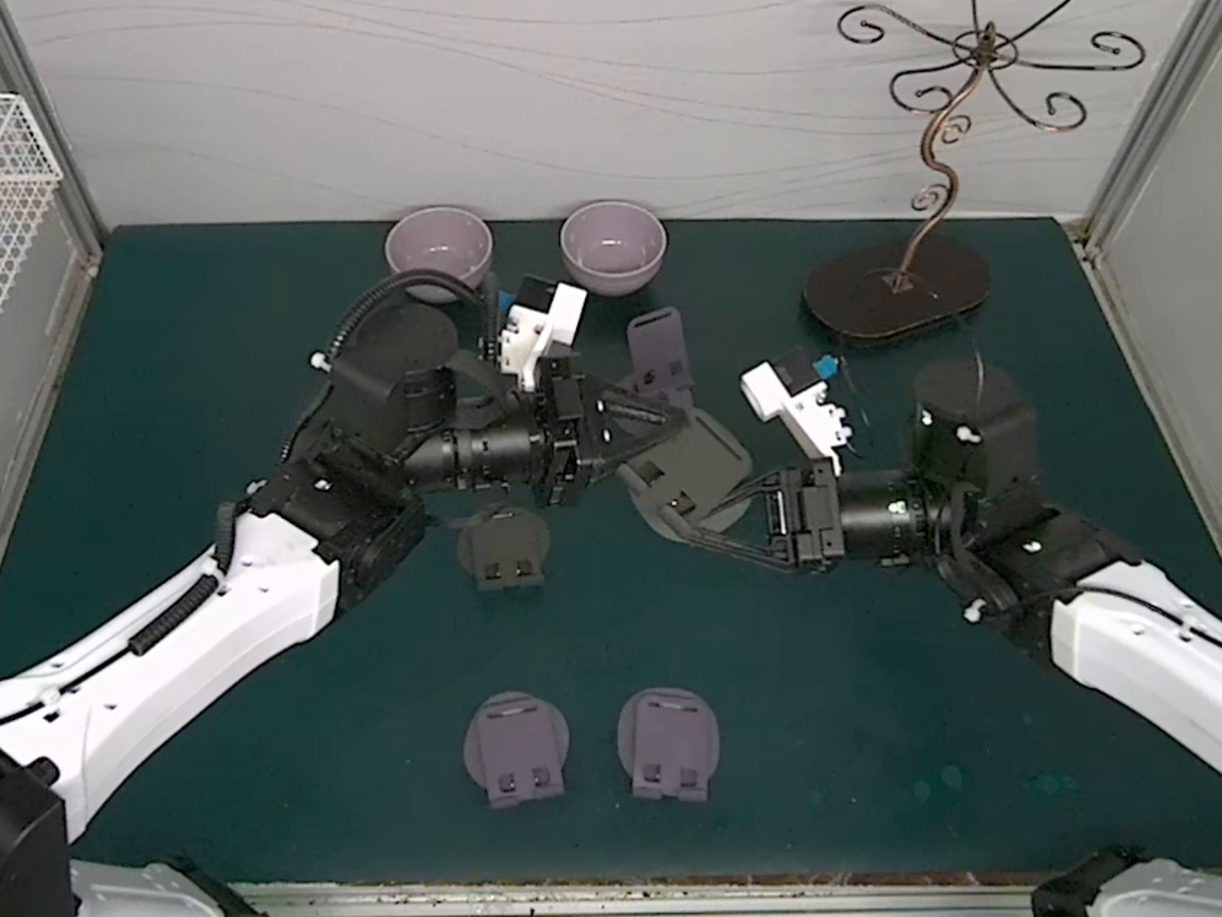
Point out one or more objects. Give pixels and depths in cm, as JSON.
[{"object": "brown metal jewelry stand", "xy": [895, 290], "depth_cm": 116.8}]
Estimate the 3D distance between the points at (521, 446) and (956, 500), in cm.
26.2
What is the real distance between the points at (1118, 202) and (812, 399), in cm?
71.0
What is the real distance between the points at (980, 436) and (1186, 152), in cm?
72.1
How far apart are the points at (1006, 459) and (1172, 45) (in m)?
0.697
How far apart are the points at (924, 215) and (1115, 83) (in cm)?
22.4
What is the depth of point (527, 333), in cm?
71.1
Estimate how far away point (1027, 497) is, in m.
0.640
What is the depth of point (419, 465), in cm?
64.0
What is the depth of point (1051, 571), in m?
0.596
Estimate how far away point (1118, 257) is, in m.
1.270
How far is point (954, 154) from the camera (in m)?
1.025
